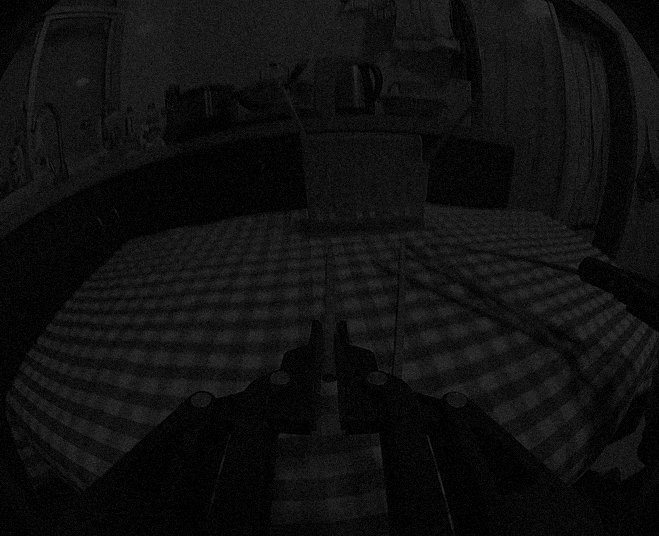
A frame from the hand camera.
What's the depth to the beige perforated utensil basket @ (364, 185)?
33.3 cm.

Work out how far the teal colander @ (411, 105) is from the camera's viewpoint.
78.1 cm.

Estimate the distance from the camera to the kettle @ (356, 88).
72.4 cm.

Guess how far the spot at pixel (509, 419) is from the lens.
11.5 cm.

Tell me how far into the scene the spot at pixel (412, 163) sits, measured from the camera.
32.4 cm.

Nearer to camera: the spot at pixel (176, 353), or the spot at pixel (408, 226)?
The spot at pixel (176, 353).

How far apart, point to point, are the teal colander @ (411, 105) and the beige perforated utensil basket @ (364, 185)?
71.4 cm.

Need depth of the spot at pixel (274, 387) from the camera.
7.2 cm.

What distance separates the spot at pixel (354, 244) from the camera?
34.8 cm.

